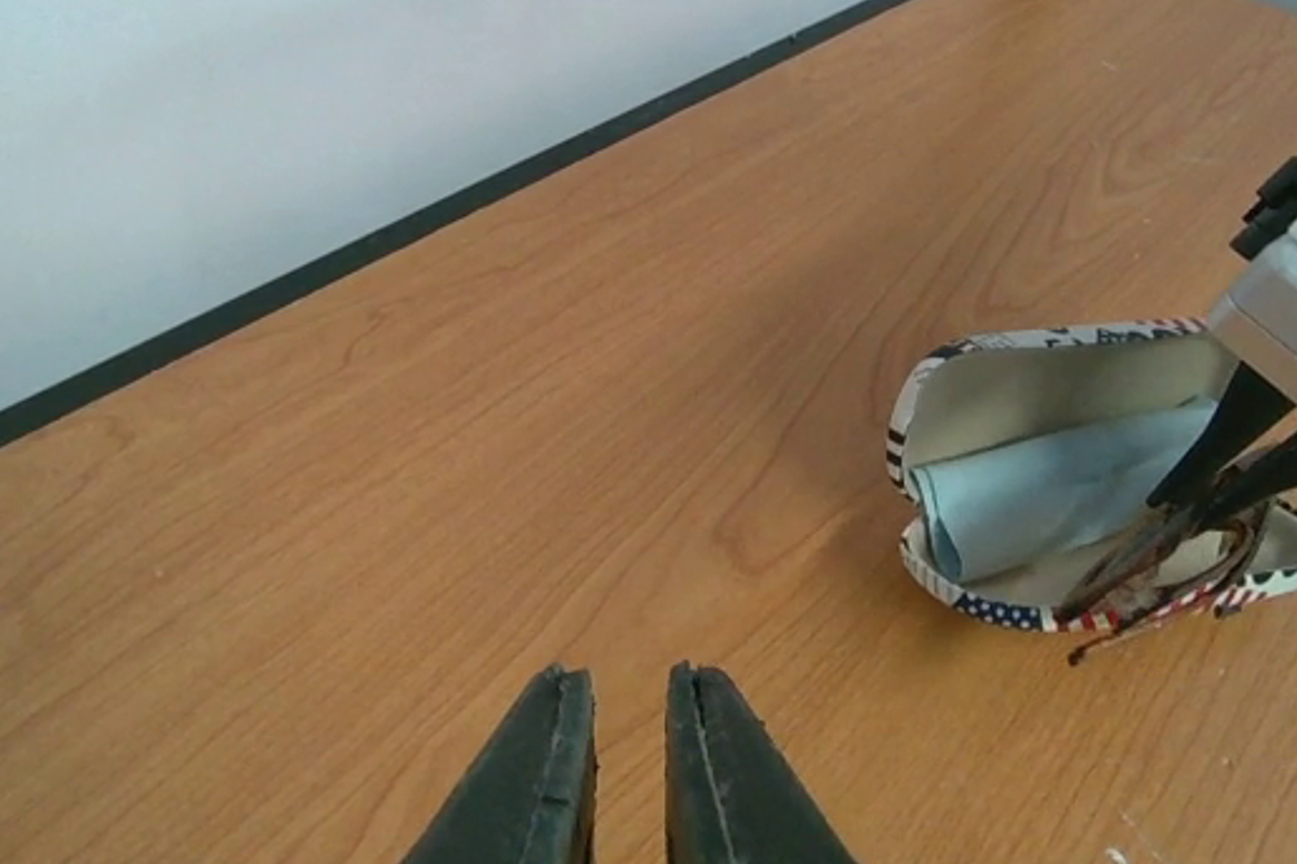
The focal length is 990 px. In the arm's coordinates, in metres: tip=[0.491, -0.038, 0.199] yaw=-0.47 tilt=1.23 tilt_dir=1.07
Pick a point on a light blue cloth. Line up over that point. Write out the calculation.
Light blue cloth: at (1018, 502)
Going straight down, the gripper lands: below the image
Offset right in the image ≈ 0.143 m
Offset up in the image ≈ 0.160 m
Image right, in the arm's axes = (cos(yaw), sin(yaw)) = (cos(-0.47), sin(-0.47)) = (0.892, -0.453)
Image up, in the arm's axes = (-sin(yaw), cos(yaw)) = (0.453, 0.892)
Move = offset right × image right + offset up × image up = 0.143 × (0.892, -0.453) + 0.160 × (0.453, 0.892) = (0.200, 0.078) m
Target = tip + move = (0.491, -0.038) + (0.200, 0.078) = (0.691, 0.040) m
Distance to move = √(0.200² + 0.078²) = 0.215 m
Lined up before moving (within 0.02 m)? 0.215 ≥ 0.02, so no
